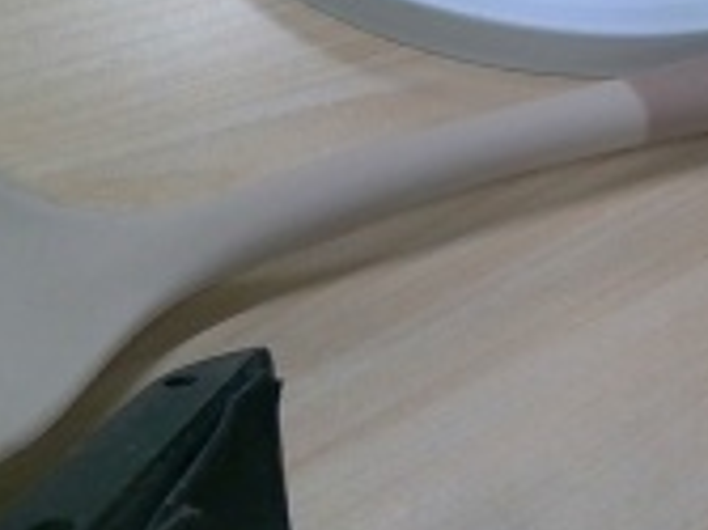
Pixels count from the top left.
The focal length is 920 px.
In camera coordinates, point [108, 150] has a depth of 197 millimetres.
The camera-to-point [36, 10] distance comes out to 222 millimetres.
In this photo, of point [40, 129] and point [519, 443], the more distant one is point [40, 129].
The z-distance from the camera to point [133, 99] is 205 millimetres.
